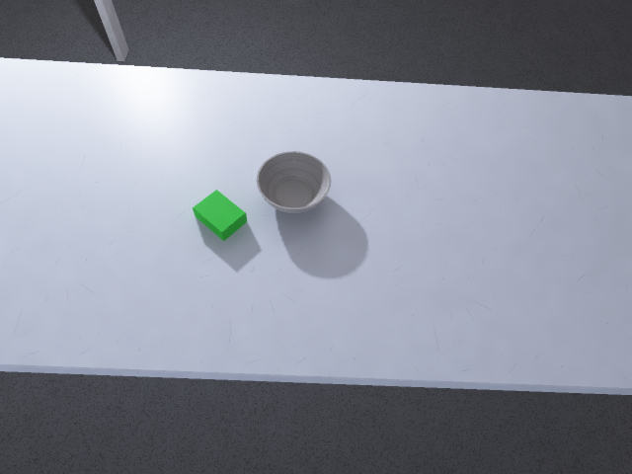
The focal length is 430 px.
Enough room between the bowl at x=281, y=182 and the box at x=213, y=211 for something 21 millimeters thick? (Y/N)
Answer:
Y
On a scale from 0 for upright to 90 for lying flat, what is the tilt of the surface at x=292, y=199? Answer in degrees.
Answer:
90
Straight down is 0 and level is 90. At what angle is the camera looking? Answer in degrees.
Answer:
32
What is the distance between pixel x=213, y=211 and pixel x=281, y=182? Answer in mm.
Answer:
124
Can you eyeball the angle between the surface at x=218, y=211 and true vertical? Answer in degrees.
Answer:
90
